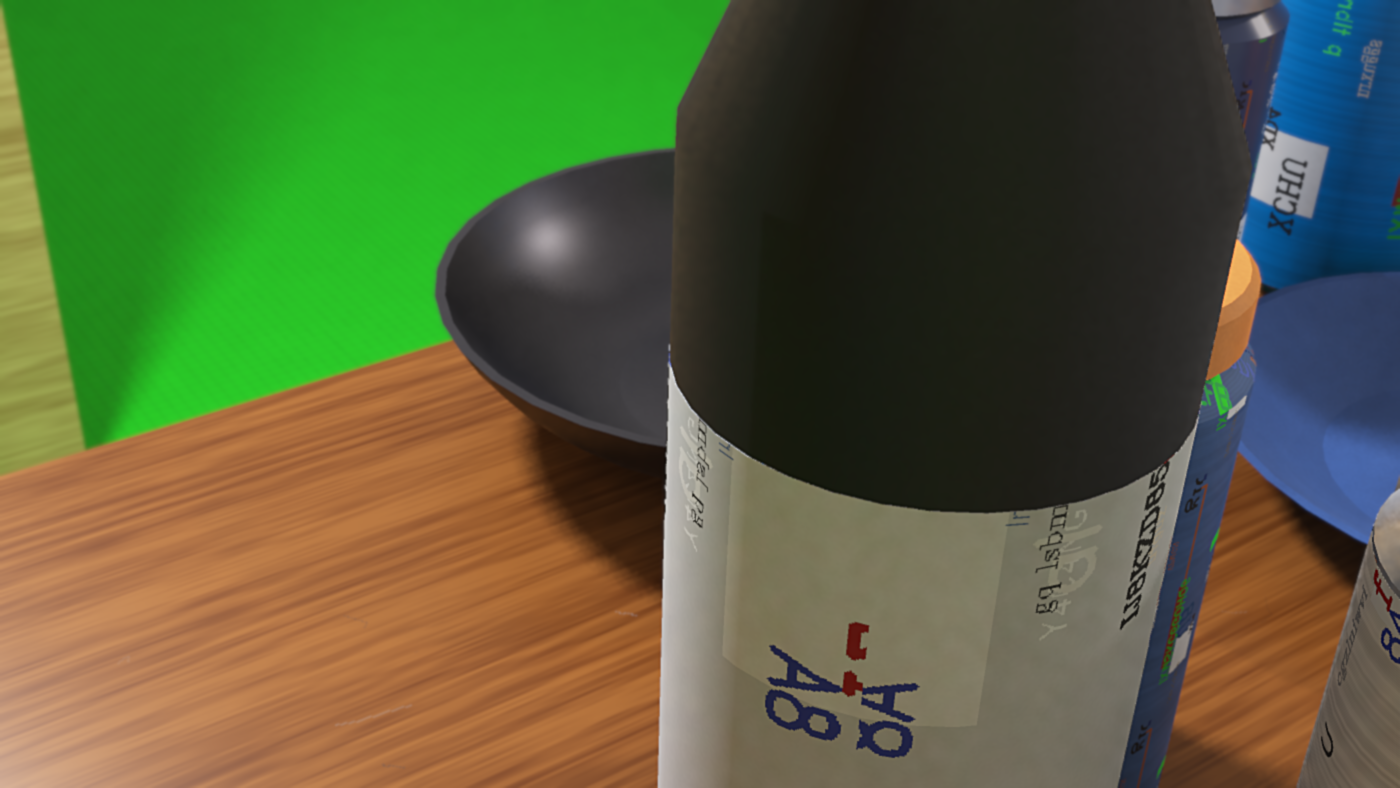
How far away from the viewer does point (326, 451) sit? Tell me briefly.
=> Point (326, 451) is at a depth of 19.3 in.
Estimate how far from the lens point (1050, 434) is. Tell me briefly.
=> Along the camera's viewing axis, point (1050, 434) is 8.5 in out.
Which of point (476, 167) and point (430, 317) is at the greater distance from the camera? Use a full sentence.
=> Of point (476, 167) and point (430, 317), the more remote from the camera is point (476, 167).
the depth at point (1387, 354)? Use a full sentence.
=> As far as I can tell, point (1387, 354) is 21.1 in from the camera.
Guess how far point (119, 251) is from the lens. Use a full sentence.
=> Relative to the camera, point (119, 251) sits at a depth of 90.0 in.
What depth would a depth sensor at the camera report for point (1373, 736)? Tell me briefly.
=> The image puts point (1373, 736) at a depth of 9.9 in.
